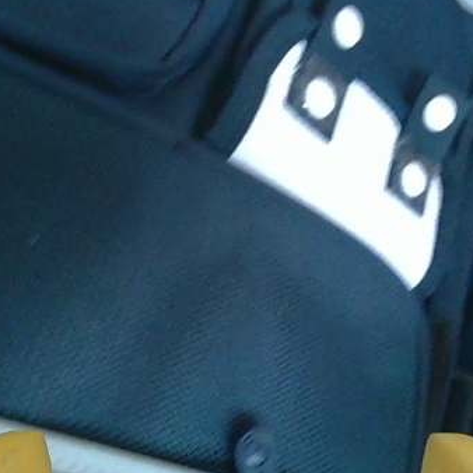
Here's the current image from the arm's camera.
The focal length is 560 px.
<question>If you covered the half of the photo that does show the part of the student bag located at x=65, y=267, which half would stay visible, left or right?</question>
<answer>right</answer>
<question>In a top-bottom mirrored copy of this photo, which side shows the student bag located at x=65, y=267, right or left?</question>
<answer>left</answer>
